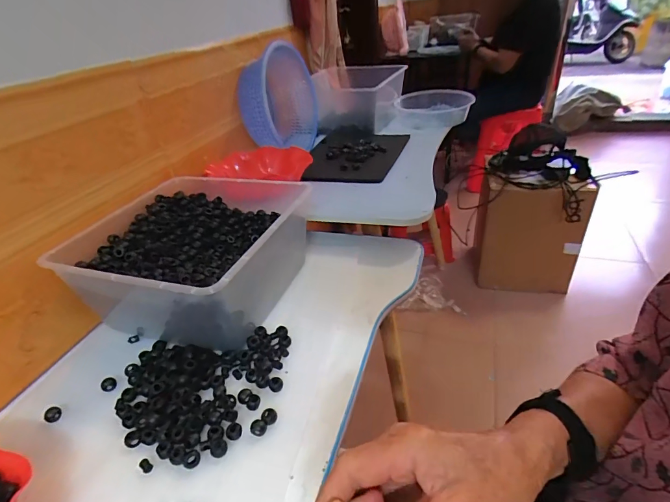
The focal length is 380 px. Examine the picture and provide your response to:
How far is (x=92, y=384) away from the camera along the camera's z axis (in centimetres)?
50.2

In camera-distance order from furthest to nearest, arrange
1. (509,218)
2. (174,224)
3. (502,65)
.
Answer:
1. (502,65)
2. (509,218)
3. (174,224)

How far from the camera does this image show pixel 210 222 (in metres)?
0.70

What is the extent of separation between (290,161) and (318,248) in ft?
0.96

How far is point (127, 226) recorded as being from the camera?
640 mm

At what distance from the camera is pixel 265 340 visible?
0.53m

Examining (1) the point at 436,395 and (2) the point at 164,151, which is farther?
(1) the point at 436,395

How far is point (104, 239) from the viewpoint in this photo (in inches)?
23.98

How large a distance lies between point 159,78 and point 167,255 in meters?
0.49

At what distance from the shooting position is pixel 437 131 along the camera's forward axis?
1.13 m

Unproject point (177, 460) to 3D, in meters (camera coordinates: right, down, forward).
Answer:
(-0.166, 0.221, 0.401)

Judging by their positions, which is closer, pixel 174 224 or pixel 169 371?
pixel 169 371

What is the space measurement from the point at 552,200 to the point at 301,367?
1.12m

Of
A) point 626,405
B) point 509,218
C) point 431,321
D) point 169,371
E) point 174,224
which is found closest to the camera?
point 626,405

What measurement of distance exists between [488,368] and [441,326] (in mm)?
292

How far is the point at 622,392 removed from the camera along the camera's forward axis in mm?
308

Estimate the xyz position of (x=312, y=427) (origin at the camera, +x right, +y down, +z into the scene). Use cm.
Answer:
(-2.5, 20.0, 43.2)

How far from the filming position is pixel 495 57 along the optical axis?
1.77 metres

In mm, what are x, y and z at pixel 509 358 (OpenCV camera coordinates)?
(709, 440, 1547)

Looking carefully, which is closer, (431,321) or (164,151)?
(164,151)

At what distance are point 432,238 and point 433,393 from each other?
0.66 meters

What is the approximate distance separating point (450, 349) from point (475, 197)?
0.87m

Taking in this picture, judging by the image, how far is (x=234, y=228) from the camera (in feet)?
2.29
